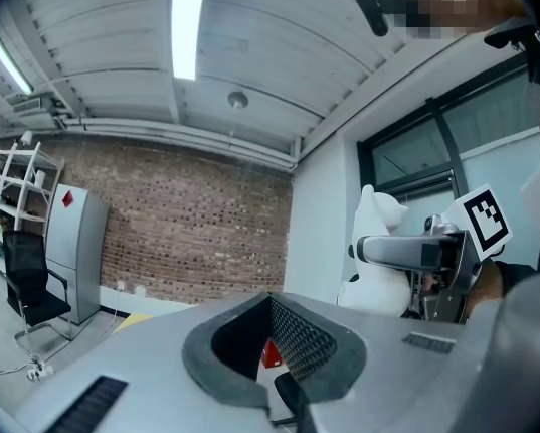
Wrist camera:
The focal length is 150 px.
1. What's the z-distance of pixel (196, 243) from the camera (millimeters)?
About 1807 mm.
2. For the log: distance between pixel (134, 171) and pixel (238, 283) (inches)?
That's roughly 82.8 in.
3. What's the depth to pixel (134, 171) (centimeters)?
That's 159.3 cm.
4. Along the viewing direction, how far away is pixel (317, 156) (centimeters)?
It's about 191.7 cm away.
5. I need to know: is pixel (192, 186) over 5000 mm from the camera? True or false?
False.
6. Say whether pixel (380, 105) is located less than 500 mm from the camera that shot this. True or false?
False.
